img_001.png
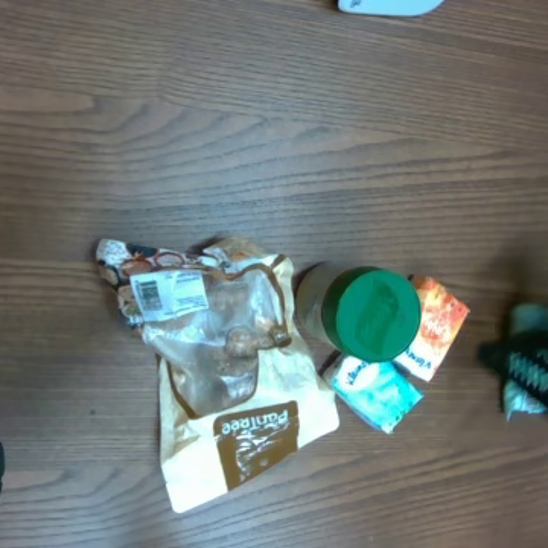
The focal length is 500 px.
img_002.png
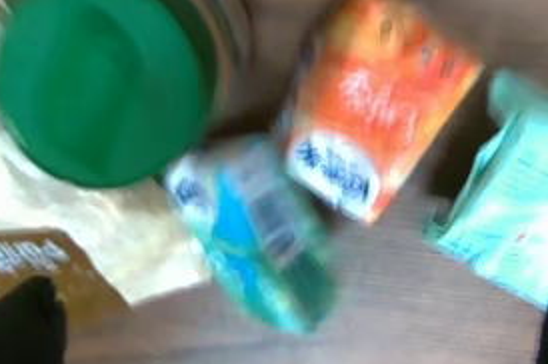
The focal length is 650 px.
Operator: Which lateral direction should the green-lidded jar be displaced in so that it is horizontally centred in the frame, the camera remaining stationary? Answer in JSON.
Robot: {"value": "right"}
